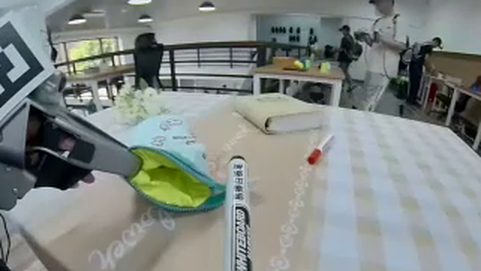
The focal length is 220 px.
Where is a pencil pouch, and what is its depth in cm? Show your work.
Location: (174, 178)
Edges: (135, 188), (204, 150)
Apparent span = sqrt((204 - 135)^2 + (188 - 150)^2) = 79 px
Actual span: about 10.0 cm
Distance = focal length * actual span / apparent span = 220 * 10.0 / 79 = 27.8 cm
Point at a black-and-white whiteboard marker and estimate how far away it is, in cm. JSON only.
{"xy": [237, 259], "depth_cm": 11.4}
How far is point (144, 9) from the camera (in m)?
4.311
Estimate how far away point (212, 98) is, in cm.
84.2
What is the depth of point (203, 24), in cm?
449.6
